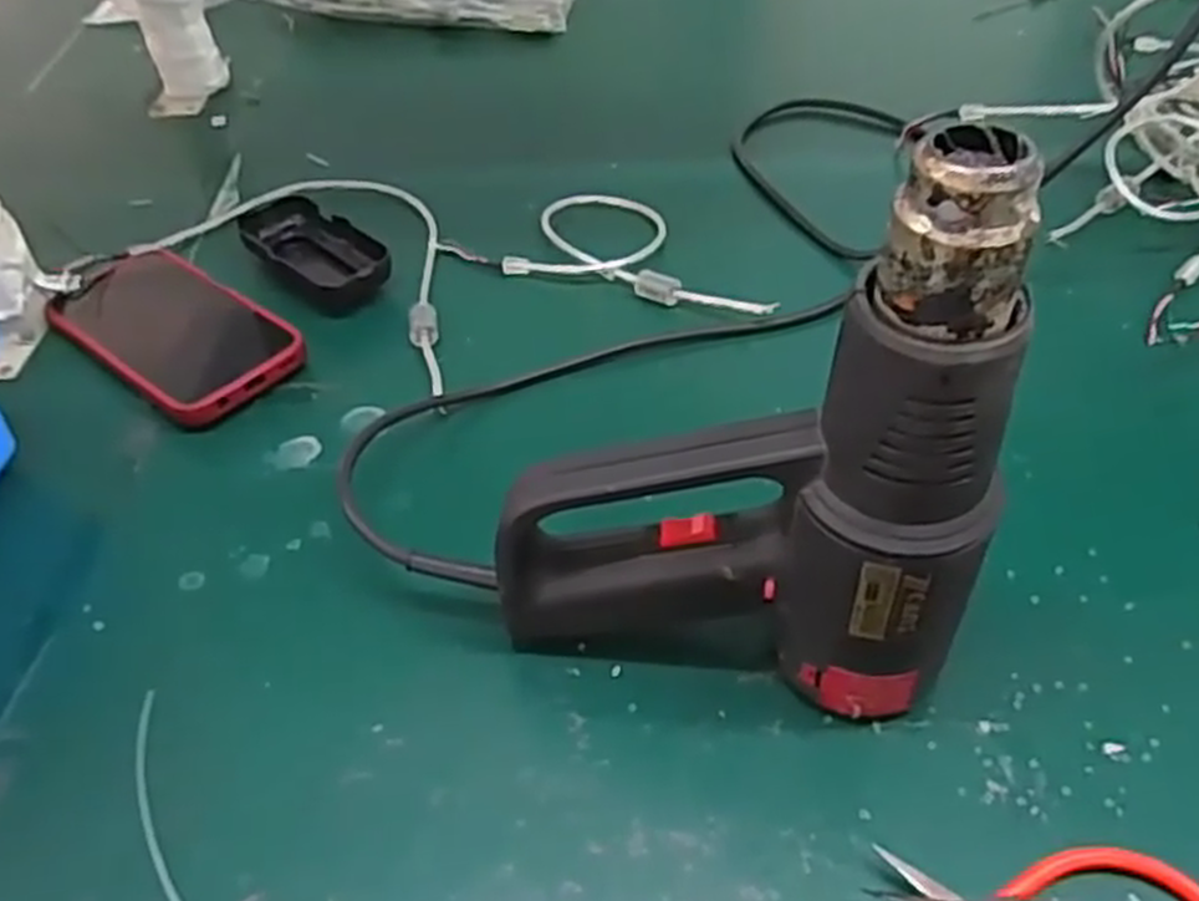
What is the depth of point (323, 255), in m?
0.610
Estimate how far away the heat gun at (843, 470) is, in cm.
34.4
